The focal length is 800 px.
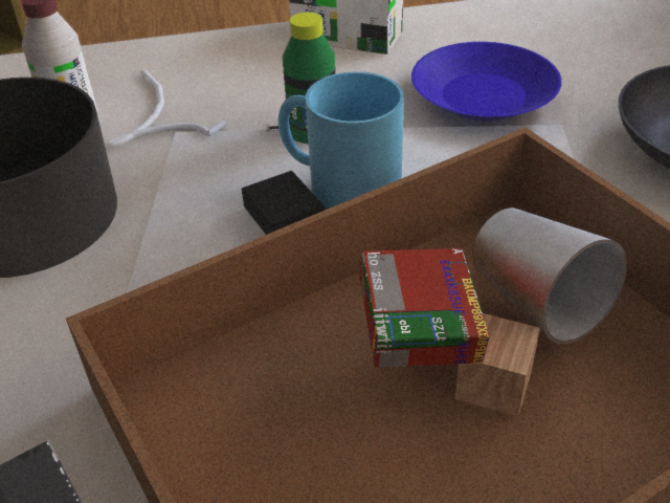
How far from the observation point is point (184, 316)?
1.907 ft

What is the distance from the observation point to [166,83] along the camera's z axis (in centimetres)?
90.9

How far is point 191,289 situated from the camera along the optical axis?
1.869 feet

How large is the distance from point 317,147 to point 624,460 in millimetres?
338

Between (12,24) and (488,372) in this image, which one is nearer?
(488,372)

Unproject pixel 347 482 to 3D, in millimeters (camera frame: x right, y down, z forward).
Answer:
(8, 148, 515)

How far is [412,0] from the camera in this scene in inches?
108.60

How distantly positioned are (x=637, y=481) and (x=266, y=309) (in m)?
0.288

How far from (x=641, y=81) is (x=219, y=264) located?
0.486 metres

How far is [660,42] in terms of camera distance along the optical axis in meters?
0.940

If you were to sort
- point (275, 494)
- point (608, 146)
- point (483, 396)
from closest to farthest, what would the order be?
point (275, 494) → point (483, 396) → point (608, 146)

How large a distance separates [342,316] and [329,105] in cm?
20.2

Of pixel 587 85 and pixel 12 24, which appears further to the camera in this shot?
pixel 12 24

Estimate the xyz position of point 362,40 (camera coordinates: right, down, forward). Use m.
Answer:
(0.032, -0.246, 0.939)

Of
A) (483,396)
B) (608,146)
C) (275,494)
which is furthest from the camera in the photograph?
(608,146)

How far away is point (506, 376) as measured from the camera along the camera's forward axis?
526mm

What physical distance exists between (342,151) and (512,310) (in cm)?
18.7

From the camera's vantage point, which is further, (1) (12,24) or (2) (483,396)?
(1) (12,24)

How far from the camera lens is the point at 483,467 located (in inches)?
20.44

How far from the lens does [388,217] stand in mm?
642

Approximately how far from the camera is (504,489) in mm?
507

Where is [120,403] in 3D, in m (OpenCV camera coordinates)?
(-0.127, 0.090, 0.477)

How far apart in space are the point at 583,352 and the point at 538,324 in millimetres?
65
